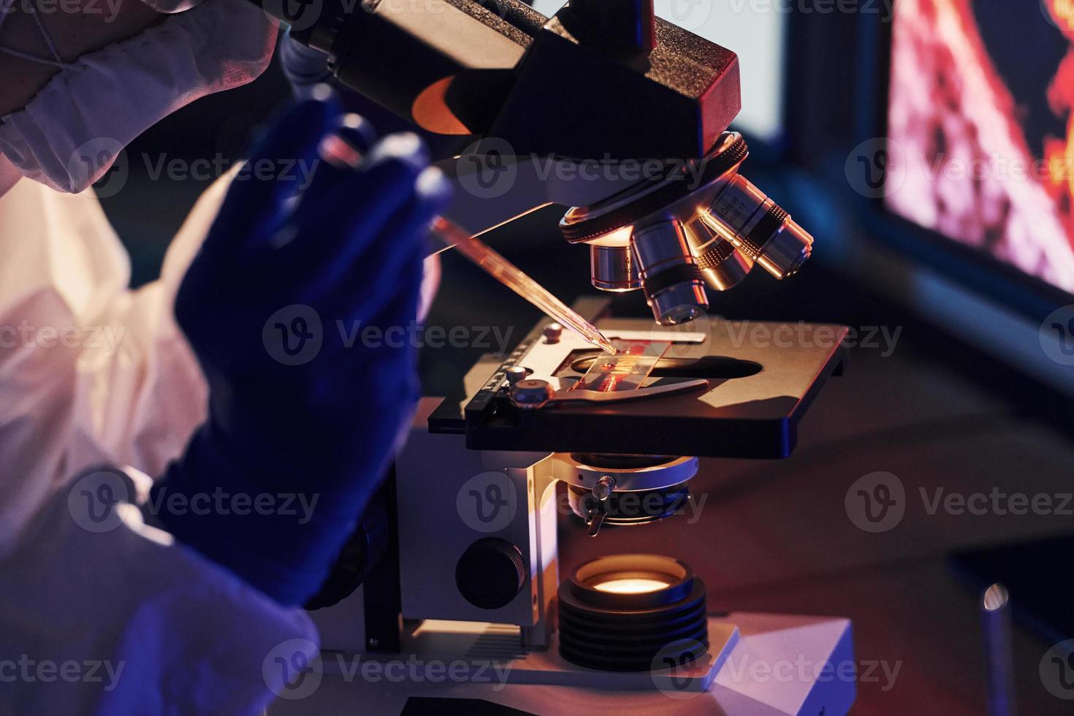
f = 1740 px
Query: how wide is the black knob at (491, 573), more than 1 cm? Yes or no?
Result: yes
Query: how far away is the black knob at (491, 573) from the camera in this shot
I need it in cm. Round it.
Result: 60 cm
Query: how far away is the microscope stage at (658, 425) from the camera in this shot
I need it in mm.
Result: 563 mm
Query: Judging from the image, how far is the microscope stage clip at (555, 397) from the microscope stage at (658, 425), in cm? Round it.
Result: 4 cm
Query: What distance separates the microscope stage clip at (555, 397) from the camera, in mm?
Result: 580 mm
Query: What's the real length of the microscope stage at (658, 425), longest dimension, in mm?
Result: 139 mm
